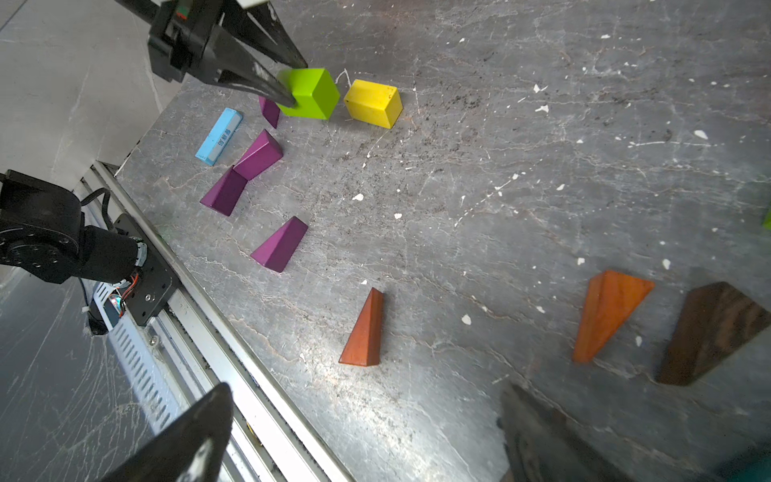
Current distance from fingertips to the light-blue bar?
42.8 cm.

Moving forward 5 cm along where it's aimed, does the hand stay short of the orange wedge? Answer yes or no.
Yes.

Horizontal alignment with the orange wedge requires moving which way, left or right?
Right.

